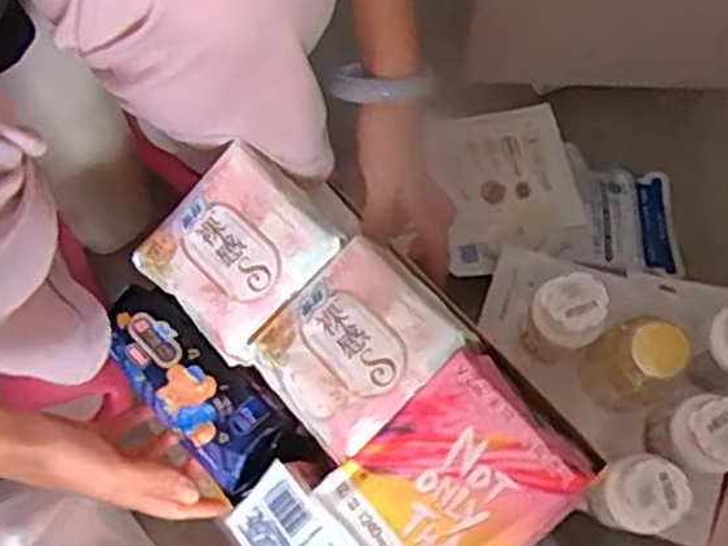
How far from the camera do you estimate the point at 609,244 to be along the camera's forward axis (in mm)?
752

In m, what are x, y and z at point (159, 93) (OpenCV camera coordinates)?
(-0.096, -0.084, 0.379)

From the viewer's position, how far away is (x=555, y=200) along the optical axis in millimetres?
754

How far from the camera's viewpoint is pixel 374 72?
51.3 centimetres

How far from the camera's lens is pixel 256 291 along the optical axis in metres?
0.492

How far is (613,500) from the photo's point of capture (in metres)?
0.535

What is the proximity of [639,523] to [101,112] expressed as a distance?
1.719 ft

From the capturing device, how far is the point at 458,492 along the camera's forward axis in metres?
0.440

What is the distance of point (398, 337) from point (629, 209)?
398 mm

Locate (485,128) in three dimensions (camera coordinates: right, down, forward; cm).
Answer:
(11.4, -13.5, 77.0)

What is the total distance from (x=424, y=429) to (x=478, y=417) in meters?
0.031

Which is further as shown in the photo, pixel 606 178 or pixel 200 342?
pixel 606 178

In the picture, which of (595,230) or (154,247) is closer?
(154,247)

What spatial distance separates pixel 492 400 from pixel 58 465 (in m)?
0.266

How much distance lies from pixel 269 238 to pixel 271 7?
8.28 inches

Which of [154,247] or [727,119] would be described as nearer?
[154,247]

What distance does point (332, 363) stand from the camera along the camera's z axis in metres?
0.474

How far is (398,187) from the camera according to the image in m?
0.534

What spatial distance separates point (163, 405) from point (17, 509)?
0.474 feet

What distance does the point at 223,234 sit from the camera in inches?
19.97

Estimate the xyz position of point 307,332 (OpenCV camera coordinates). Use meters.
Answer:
(-0.034, 0.035, 0.485)

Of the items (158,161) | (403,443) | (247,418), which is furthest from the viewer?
(158,161)

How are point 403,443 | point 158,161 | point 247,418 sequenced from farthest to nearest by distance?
point 158,161, point 247,418, point 403,443
